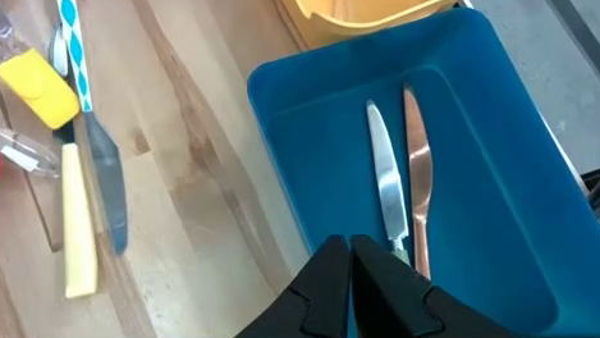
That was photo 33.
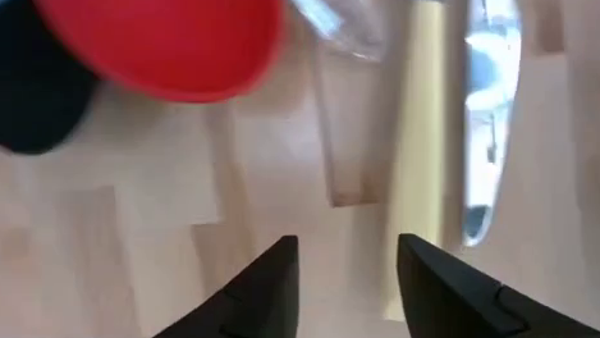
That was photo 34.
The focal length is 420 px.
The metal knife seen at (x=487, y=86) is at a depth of 0.141 m.
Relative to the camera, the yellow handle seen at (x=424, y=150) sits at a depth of 0.148 m.
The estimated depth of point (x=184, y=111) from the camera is 0.162 m.
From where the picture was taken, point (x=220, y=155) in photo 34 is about 0.161 m away.
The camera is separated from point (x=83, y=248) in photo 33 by 0.283 m.
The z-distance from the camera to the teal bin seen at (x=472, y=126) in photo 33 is 0.344 m.
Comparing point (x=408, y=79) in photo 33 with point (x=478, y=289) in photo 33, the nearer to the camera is point (x=478, y=289) in photo 33.
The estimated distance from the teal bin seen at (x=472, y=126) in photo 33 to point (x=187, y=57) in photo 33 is 0.242 m.
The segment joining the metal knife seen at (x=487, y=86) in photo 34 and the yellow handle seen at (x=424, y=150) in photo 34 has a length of 0.030 m.
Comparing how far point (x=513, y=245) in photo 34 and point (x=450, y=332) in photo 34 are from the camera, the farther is point (x=513, y=245) in photo 34.
